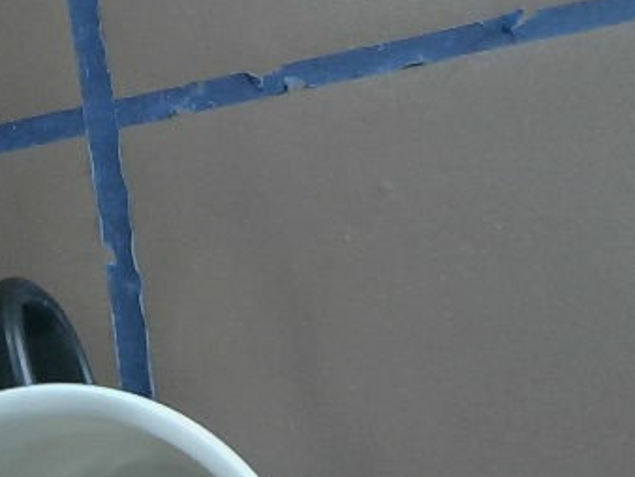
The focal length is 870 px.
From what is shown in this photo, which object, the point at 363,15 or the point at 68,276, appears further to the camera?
the point at 363,15

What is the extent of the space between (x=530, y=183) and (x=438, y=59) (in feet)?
0.155

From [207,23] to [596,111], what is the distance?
12.2cm

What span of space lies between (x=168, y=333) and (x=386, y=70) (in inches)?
4.11

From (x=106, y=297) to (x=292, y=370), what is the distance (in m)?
0.058

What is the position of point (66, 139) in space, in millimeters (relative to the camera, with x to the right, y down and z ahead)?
(-78, -31, 265)

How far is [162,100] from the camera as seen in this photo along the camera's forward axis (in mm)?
269

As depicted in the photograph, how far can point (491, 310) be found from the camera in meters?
0.253

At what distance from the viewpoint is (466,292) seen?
0.254 metres

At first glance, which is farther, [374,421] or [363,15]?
[363,15]

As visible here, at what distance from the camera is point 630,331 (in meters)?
0.251

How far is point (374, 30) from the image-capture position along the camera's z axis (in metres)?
0.275

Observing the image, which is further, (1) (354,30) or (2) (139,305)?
(1) (354,30)

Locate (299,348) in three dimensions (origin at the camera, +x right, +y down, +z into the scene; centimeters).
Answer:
(-0.5, 3.1, 25.0)

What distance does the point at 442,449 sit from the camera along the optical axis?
0.797ft

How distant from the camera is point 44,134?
10.46 inches

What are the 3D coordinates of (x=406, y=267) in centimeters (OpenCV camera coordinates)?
(2.5, 0.8, 25.6)

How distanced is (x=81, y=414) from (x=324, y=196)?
11.2 cm

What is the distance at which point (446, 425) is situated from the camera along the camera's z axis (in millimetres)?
245

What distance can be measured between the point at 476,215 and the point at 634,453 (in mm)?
75

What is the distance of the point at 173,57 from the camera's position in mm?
273
